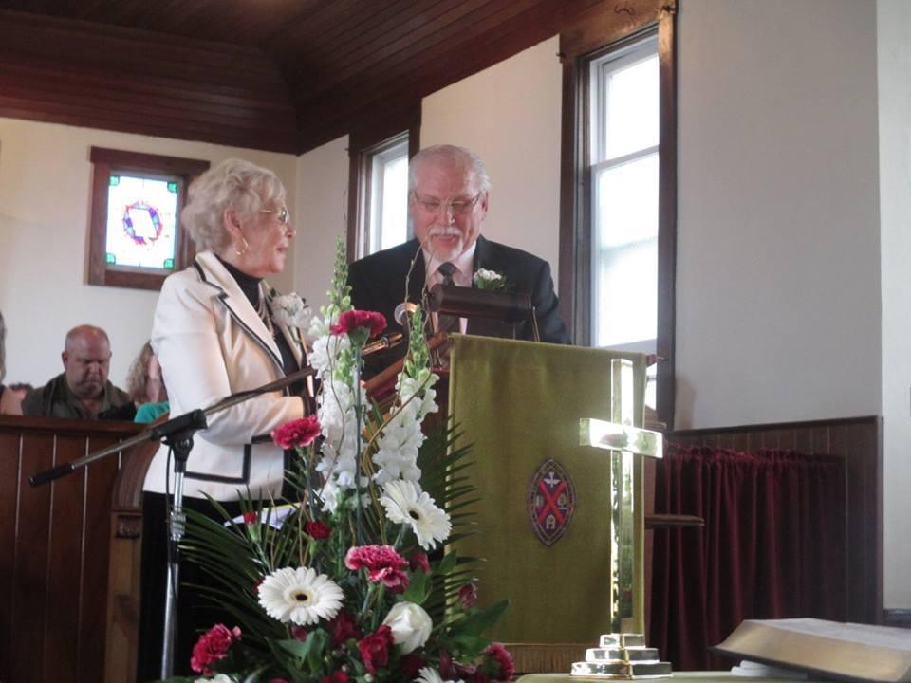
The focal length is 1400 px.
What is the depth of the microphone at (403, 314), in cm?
300.2
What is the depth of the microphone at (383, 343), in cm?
230.3
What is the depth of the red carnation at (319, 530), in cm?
176.2
